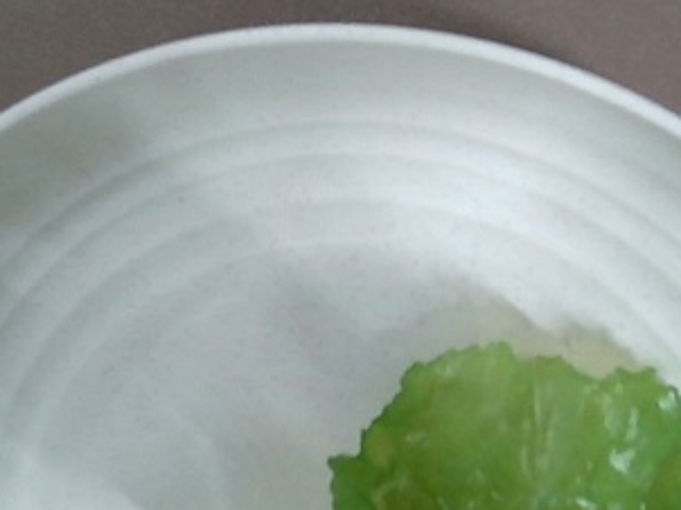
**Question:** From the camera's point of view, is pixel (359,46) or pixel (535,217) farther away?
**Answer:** pixel (535,217)

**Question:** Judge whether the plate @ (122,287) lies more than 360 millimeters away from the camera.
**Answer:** No.

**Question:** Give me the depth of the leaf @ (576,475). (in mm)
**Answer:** 149

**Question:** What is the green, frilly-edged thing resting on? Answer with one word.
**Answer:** Plate

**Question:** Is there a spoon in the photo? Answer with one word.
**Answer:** No

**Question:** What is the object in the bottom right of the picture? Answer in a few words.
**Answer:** a green lettuce leaf

